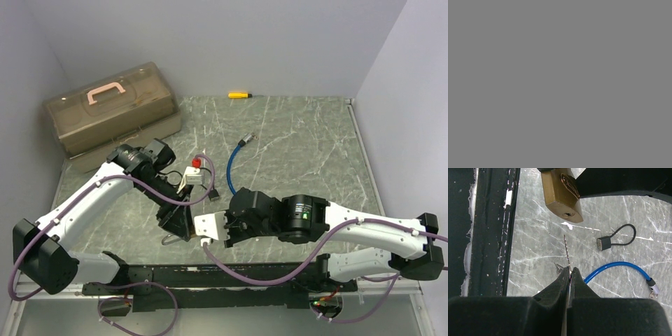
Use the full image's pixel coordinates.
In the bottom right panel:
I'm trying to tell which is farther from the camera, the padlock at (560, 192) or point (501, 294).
That's point (501, 294).
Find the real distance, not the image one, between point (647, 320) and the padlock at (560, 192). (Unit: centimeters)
About 10.8 cm.
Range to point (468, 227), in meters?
Its depth is about 0.305 m.
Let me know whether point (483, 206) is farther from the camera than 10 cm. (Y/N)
Y.
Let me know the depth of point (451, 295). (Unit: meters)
Depth: 0.316 m.
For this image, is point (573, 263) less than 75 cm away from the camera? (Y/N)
Y.
